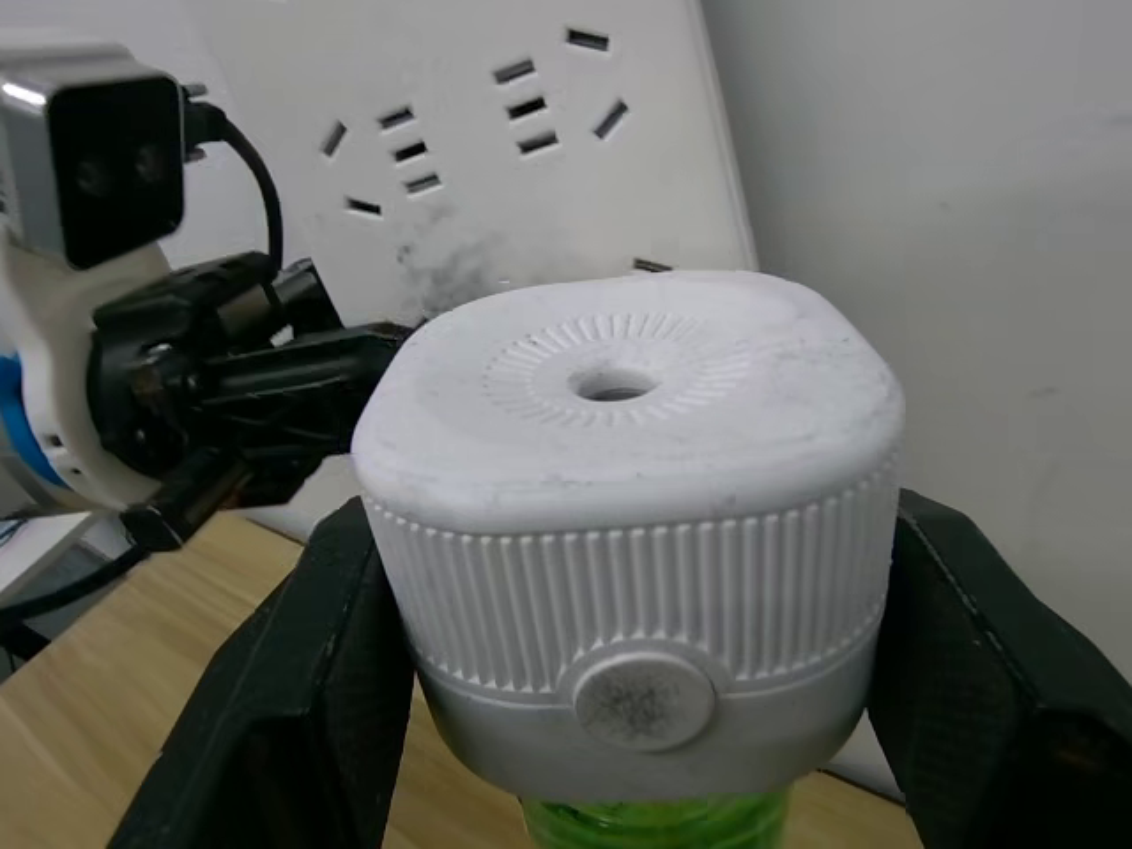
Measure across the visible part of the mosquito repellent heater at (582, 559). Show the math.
Real size ≈ 5.1 cm
Opposite edges: (382, 559), (890, 559)
Apparent size = 890 - 382 = 508 px
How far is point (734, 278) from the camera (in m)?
0.100
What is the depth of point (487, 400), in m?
0.075
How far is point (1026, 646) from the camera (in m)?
0.061
